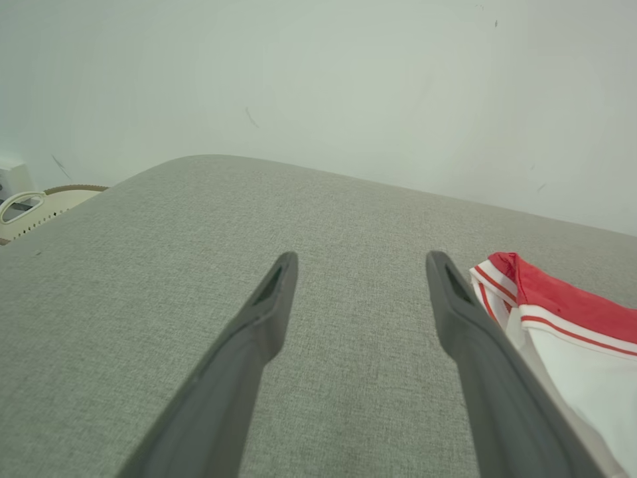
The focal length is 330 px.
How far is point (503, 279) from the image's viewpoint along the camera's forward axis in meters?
0.22

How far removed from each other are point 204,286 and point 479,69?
52.3 centimetres

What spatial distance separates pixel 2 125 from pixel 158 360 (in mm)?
855

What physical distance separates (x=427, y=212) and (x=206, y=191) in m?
0.24

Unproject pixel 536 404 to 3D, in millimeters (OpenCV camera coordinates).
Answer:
(40, 31, 53)

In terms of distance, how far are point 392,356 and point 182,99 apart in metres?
0.61

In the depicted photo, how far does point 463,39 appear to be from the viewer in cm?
48.1

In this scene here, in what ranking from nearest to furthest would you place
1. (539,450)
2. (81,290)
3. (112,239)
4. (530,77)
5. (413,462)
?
1. (539,450)
2. (413,462)
3. (81,290)
4. (112,239)
5. (530,77)

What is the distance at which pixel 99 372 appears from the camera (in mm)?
180

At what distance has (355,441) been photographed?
0.504 ft

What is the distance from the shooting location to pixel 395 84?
1.741ft

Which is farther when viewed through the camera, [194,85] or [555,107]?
[194,85]

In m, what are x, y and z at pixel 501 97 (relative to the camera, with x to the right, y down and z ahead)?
(0.300, -0.233, 0.500)

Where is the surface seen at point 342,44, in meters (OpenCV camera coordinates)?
(0.038, -0.314, 0.524)

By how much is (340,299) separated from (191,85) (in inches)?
21.66

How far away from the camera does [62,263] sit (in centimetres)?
25.2

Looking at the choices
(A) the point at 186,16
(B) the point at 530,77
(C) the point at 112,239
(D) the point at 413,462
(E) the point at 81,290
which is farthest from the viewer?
(A) the point at 186,16

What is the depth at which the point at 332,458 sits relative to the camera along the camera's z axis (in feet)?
0.49

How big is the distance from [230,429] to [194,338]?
0.486 ft

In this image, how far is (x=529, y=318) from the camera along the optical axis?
0.20 meters

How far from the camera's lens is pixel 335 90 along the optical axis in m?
0.56

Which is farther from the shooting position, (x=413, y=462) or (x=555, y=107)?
(x=555, y=107)
